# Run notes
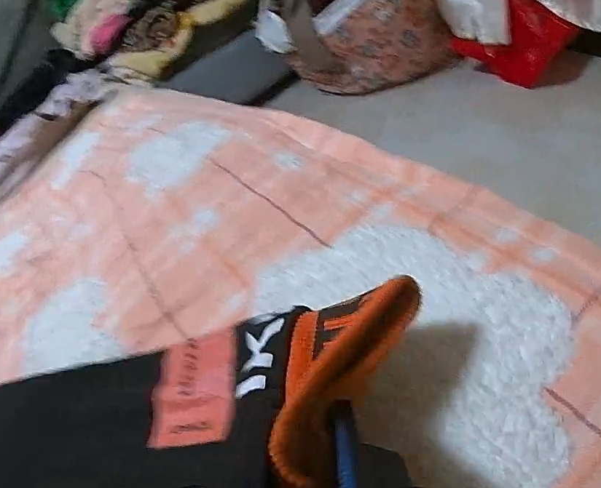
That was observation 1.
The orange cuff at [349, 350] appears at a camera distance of 11.4 centimetres.
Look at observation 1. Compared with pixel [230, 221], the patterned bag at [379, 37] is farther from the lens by 90.8 centimetres.
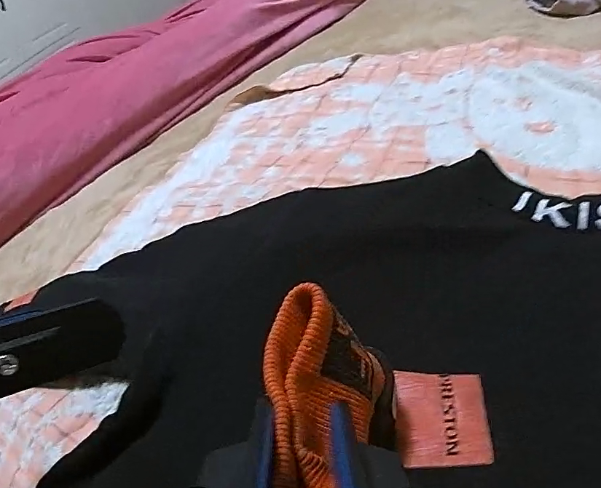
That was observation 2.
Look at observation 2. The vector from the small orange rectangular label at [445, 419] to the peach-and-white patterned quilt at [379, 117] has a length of 33.4 centimetres.
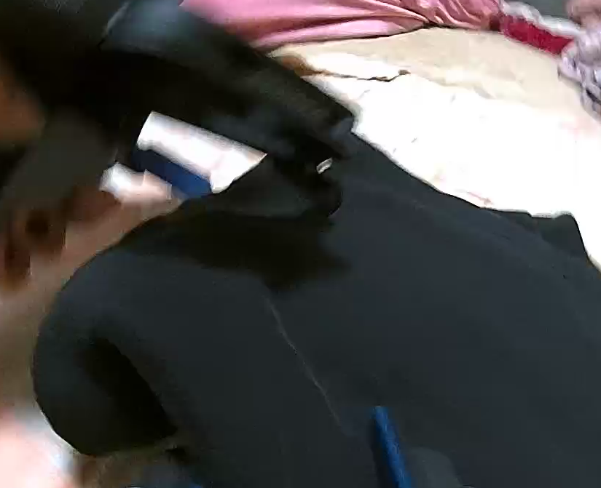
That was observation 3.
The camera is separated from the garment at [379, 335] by 14.1 centimetres.
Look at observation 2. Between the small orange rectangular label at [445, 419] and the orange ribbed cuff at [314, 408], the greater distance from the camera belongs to the small orange rectangular label.
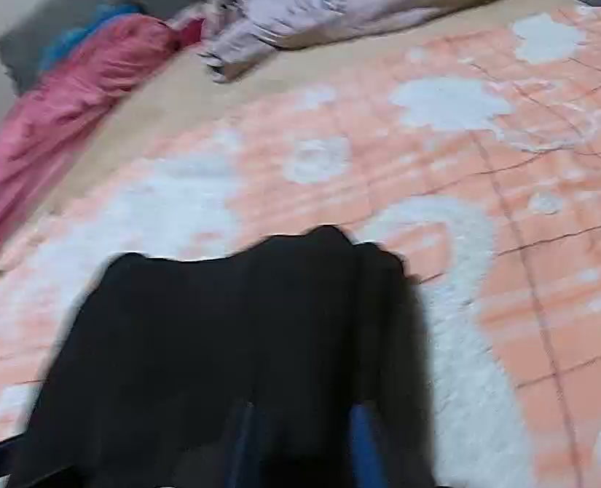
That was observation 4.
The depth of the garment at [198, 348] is 19.8 centimetres.
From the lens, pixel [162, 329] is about 22.0 centimetres away.
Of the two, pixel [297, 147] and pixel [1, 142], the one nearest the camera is pixel [297, 147].
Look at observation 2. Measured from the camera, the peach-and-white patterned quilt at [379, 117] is 43.9 centimetres away.
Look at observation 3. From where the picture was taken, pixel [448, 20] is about 117.8 centimetres away.
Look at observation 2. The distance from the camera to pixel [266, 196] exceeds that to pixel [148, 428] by 15.4 centimetres.
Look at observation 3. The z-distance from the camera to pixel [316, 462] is 10.1 centimetres.
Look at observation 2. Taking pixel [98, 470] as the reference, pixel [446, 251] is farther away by 5.0 centimetres.
